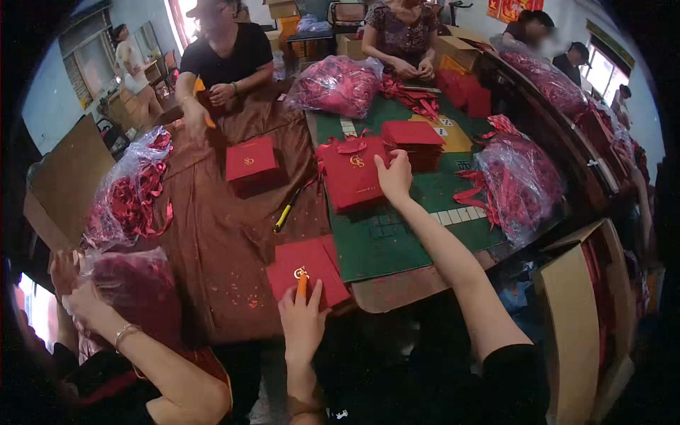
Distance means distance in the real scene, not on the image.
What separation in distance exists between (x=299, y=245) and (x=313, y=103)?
0.492m

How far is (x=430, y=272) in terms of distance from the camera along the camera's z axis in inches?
17.02

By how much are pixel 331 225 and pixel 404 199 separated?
0.177m

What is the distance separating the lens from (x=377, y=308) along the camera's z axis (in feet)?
1.315

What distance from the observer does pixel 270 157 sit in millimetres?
552

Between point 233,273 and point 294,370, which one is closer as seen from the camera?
point 294,370

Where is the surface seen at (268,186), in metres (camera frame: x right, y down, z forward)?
(-0.194, -0.072, 0.569)

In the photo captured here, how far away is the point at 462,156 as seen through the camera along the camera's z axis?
0.611m

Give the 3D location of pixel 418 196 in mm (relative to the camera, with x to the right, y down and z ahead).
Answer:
(202, -44, 534)

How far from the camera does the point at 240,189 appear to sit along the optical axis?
1.869ft

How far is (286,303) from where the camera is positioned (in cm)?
37.4

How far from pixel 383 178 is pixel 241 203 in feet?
1.216

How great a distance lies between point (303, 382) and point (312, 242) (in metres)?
0.304

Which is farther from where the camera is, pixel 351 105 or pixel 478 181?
pixel 351 105

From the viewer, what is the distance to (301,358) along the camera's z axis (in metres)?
0.315

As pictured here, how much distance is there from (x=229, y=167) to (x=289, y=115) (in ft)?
1.040

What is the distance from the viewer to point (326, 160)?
0.501 m

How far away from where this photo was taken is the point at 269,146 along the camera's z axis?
0.583m

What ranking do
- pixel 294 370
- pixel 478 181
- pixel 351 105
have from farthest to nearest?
1. pixel 351 105
2. pixel 478 181
3. pixel 294 370

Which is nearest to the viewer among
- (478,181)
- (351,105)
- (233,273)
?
(233,273)

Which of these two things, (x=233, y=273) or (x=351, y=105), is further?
(x=351, y=105)

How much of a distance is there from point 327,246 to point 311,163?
0.838ft

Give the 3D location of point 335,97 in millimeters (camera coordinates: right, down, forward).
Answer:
(-13, -379, 642)
